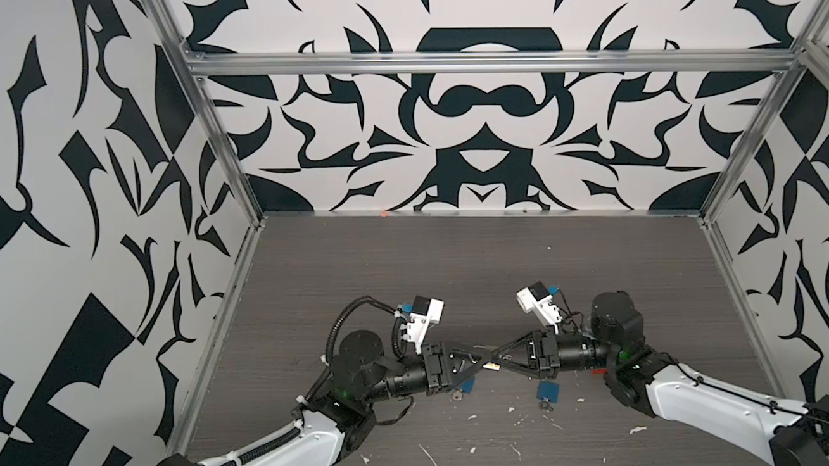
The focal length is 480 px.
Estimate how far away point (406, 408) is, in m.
0.71
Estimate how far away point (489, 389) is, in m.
0.94
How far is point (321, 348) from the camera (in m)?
0.61
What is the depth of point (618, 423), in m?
0.89
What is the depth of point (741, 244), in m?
1.16
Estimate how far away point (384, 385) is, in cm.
67.7
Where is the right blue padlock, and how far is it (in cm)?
(549, 392), 94.1 cm
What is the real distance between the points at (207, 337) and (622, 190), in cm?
106.2
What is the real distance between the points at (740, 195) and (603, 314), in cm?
75.3
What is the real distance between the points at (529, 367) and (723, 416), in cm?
26.1
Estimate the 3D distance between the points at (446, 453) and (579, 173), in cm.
73.2
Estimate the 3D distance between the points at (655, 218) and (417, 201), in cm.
62.9
